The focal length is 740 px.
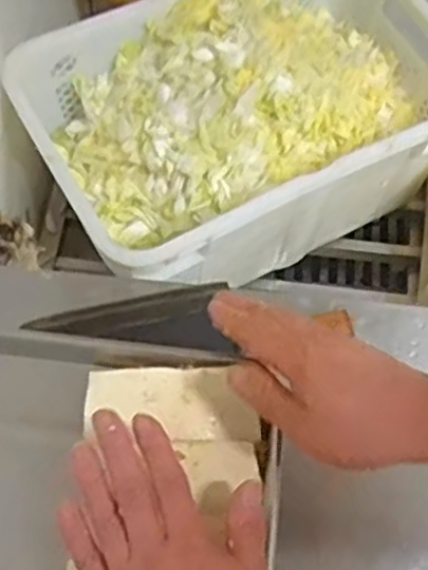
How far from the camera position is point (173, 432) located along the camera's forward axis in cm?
52.5

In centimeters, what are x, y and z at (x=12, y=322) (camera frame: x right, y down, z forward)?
(-19.7, 3.7, 72.7)

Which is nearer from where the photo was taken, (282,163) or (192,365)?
(192,365)

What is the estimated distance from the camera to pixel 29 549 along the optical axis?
0.514 m

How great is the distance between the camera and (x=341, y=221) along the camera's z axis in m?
1.378

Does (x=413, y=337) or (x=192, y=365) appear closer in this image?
(x=192, y=365)

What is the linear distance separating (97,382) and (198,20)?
0.885 m

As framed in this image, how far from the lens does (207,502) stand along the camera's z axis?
0.496 metres

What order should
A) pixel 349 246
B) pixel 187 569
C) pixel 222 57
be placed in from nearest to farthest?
pixel 187 569 < pixel 222 57 < pixel 349 246

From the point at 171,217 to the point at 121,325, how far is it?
1.769ft

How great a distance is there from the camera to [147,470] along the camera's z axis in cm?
46.7

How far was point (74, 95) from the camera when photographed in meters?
1.310

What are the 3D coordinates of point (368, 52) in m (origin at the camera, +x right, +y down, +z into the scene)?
(0.289, -0.432, 1.409)

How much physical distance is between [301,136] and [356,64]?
9.50 inches

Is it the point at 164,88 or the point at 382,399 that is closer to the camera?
the point at 382,399

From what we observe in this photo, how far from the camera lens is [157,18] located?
1.288 meters

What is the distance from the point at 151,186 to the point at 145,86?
17.1 cm

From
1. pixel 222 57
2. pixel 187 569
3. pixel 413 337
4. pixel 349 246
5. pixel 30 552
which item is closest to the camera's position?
pixel 187 569

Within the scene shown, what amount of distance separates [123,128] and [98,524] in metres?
0.898

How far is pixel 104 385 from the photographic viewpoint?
0.543 m

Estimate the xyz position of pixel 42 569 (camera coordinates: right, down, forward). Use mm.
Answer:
(-121, 201, 509)

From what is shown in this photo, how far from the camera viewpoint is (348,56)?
4.613 feet

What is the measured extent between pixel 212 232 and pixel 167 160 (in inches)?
8.75
